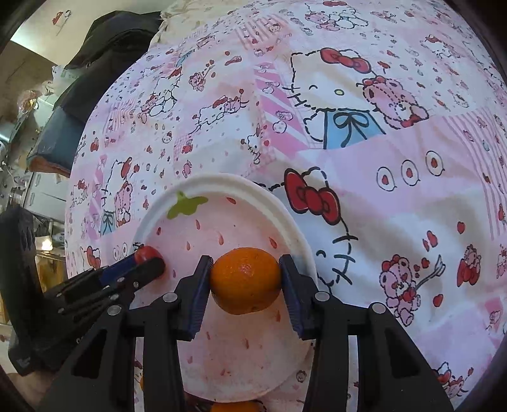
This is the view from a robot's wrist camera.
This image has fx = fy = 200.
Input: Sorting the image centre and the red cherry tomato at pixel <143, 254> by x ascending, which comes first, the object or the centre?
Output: the object
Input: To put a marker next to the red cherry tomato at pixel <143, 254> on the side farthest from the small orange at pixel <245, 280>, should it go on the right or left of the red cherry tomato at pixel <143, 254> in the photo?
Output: left
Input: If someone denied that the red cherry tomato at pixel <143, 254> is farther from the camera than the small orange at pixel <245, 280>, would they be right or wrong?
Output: wrong
